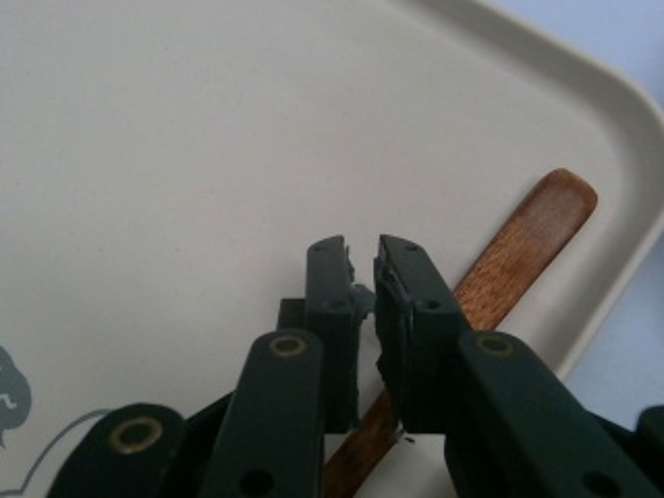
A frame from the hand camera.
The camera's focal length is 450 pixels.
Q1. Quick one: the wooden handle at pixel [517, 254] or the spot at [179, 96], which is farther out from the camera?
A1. the spot at [179, 96]

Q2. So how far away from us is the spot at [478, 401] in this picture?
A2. 2.5 inches

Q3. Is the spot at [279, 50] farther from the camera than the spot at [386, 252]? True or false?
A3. true

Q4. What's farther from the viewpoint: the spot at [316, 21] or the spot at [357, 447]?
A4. the spot at [316, 21]

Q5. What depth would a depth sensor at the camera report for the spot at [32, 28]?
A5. 6.4 inches

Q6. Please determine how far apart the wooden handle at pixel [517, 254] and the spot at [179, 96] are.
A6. 4.6 inches

